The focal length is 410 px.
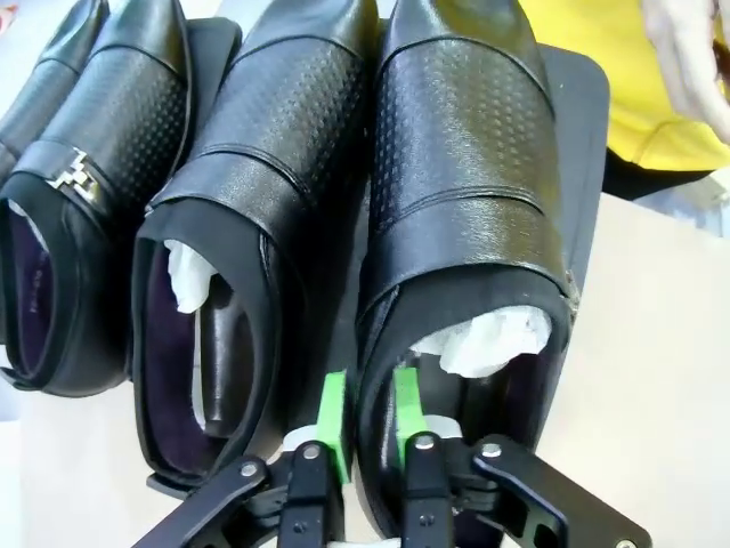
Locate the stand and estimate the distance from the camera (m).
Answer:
(587, 137), 0.187 m

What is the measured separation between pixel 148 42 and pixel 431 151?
0.639 ft

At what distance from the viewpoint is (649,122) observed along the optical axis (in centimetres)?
34.2

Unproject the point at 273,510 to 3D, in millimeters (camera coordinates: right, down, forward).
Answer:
(-23, 57, 90)

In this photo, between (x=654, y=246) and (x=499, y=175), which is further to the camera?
(x=654, y=246)

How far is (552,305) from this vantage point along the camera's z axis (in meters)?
0.102

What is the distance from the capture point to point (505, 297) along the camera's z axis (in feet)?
0.327

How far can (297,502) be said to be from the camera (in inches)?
3.17

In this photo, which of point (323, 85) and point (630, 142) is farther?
point (630, 142)

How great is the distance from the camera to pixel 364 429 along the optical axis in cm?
11.4

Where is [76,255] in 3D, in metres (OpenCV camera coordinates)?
(-0.143, -0.012, 0.169)

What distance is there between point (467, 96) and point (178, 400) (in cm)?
18.0

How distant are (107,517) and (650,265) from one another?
0.539 m

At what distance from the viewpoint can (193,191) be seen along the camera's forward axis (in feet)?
0.429

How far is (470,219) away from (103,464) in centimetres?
39.5

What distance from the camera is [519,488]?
0.264ft

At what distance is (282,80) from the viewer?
16.1 centimetres

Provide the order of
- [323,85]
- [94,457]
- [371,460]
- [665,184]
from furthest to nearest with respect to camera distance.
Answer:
[665,184] → [94,457] → [323,85] → [371,460]
